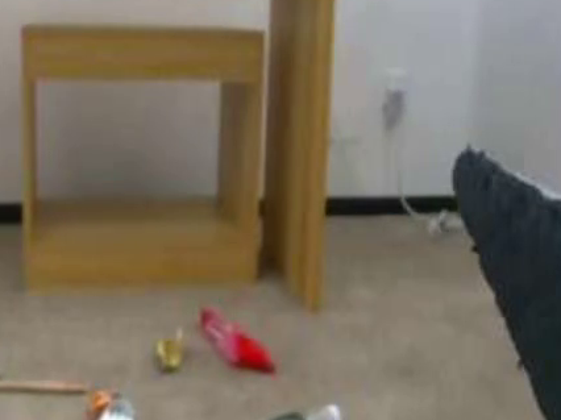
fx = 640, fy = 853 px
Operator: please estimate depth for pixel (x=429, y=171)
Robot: Around 2.30 m.
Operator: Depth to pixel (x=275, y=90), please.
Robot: Approximately 1.69 m.
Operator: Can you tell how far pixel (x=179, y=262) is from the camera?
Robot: Looks like 1.55 m.
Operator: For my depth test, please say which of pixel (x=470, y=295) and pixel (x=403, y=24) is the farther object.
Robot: That's pixel (x=403, y=24).
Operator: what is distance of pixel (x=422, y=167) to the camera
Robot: 2.29 m, roughly.
